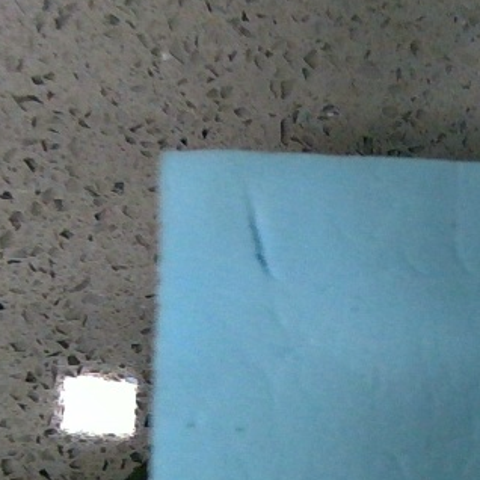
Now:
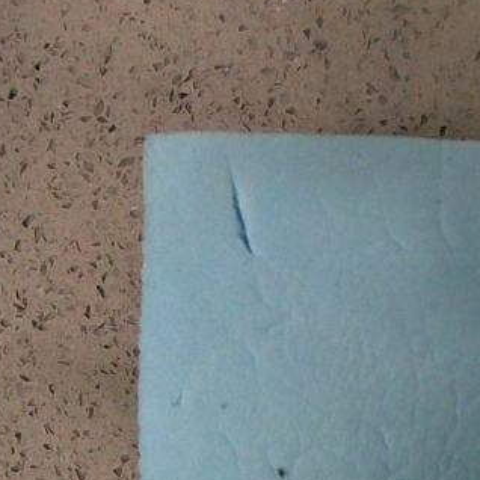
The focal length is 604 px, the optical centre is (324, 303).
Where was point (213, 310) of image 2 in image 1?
moved
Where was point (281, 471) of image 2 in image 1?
moved
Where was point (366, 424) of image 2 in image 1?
moved
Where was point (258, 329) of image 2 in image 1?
moved
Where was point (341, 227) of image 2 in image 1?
moved
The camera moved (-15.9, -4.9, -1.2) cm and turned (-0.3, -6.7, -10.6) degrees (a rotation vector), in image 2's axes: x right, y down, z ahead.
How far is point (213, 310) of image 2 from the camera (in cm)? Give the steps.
Same point in image 1: it moved, so can't triangulate
Depth by eye ≈ 6.0 cm
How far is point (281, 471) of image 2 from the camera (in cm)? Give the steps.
Same point in image 1: it moved, so can't triangulate
Depth by eye ≈ 6.0 cm
